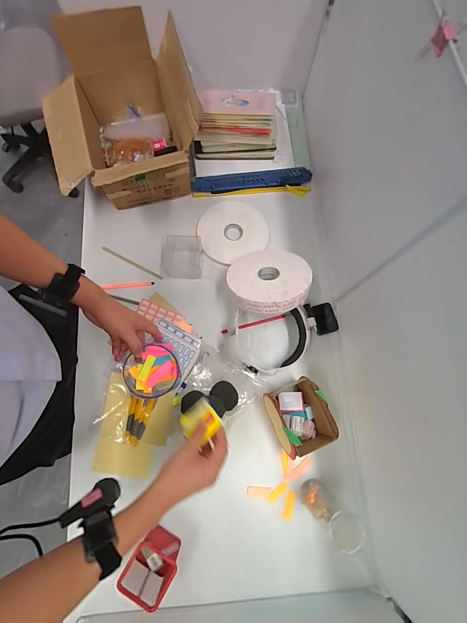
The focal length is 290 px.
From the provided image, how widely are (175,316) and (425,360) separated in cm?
52.4

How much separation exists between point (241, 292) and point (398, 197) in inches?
17.86

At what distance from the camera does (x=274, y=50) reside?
3.357ft

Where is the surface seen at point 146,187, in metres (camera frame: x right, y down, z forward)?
(-0.210, -0.302, 0.709)

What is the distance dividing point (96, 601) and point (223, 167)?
97.3 cm

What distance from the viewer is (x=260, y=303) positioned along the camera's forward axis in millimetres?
586

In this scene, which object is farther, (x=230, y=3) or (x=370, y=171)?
(x=230, y=3)

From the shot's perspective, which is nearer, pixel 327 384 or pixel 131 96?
pixel 327 384

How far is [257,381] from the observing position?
615 mm

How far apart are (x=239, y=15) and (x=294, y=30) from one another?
18.2 cm

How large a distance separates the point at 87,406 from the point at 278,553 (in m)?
0.503

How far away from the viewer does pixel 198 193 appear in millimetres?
779

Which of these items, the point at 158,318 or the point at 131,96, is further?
the point at 131,96

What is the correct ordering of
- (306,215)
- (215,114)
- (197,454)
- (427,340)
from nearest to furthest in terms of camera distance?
1. (197,454)
2. (427,340)
3. (215,114)
4. (306,215)

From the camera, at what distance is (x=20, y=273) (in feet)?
1.306

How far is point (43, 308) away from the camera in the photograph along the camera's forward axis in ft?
1.436

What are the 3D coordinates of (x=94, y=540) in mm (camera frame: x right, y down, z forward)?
(-166, 273, 348)

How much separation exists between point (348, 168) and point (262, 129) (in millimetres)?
247

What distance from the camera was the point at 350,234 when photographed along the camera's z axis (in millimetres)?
764

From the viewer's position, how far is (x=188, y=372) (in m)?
0.660

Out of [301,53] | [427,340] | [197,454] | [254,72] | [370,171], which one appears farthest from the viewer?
[254,72]

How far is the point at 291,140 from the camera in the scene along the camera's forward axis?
0.799 metres

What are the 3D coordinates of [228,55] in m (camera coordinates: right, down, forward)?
(-0.019, -0.946, 1.080)
